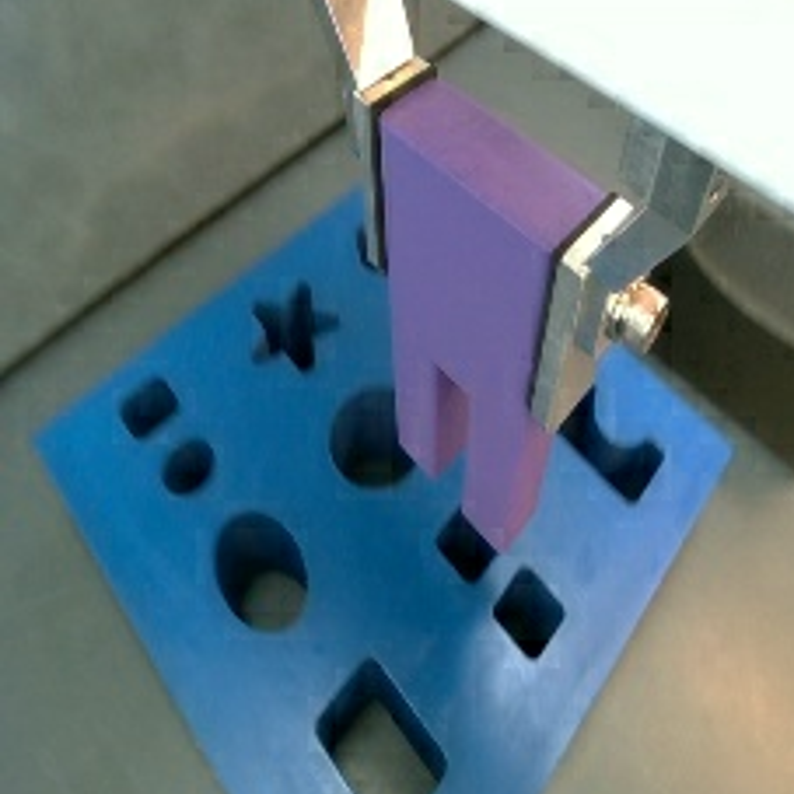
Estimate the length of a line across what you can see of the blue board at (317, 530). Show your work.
Actual size ≈ 23.7 cm
Opposite edges: (88, 397), (596, 693)
Apparent size = √((596 - 88)² + (693 - 397)²) = 588 px
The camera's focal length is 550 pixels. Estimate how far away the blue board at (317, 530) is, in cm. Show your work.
Depth = focal length · actual size / apparent size = 550 · 23.7 / 588 = 22.2 cm
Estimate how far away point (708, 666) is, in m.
0.26
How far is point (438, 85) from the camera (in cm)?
13.8
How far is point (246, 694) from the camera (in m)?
0.20
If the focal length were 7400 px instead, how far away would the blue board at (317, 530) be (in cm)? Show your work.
Depth = focal length · actual size / apparent size = 7400 · 23.7 / 588 = 298.3 cm
